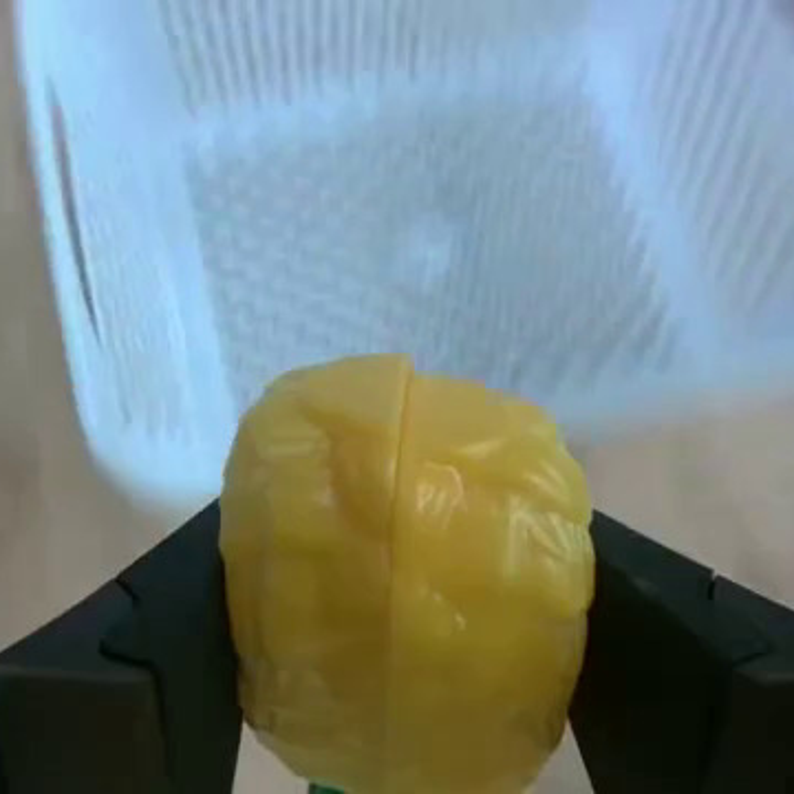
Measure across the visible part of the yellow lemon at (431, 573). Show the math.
Real size ≈ 4.1 cm
Edge pixels: (226, 573), (594, 573)
Size in pixels = 594 - 226 = 368 px
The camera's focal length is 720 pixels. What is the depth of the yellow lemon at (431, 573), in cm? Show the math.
Depth = focal length · real size / size in pixels = 720 · 4.1 / 368 = 8.0 cm
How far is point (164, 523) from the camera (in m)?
0.23
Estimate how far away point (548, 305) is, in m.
0.24
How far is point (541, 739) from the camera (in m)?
0.08
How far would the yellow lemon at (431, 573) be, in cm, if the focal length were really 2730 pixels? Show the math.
Depth = focal length · real size / size in pixels = 2730 · 4.1 / 368 = 30.4 cm
